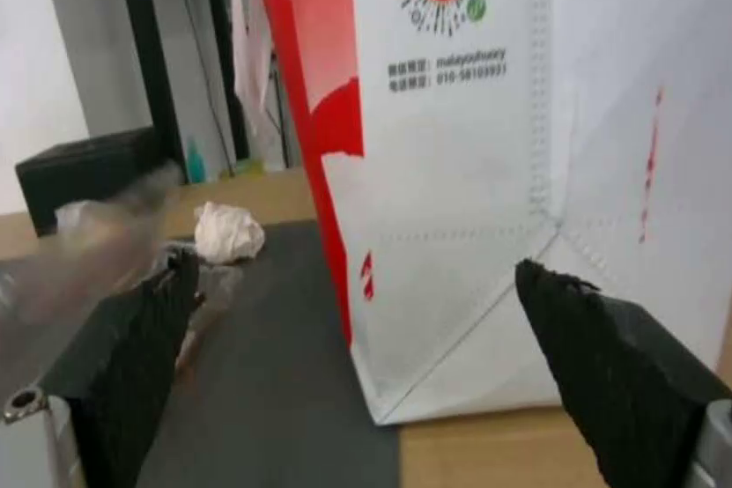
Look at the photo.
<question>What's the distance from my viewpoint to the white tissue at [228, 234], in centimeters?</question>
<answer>50.9 cm</answer>
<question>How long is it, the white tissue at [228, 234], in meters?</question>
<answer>0.083 m</answer>
